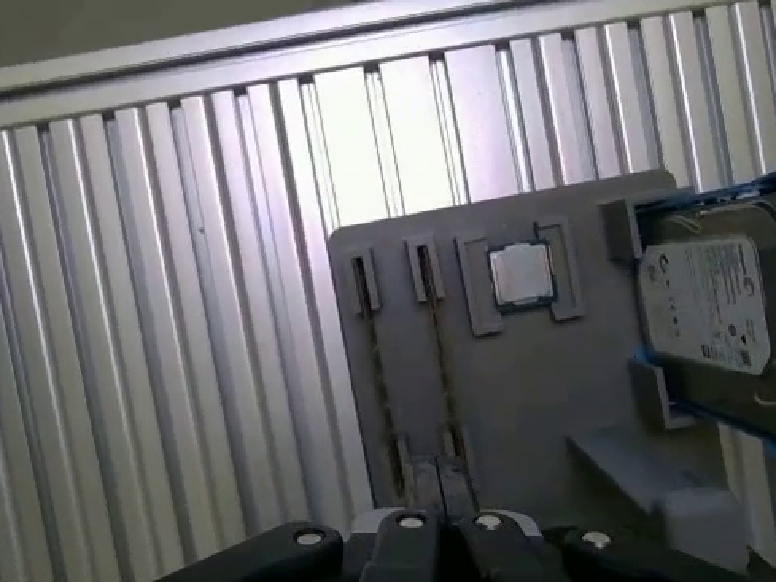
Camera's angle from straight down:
1 degree
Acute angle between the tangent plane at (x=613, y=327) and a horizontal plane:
2 degrees
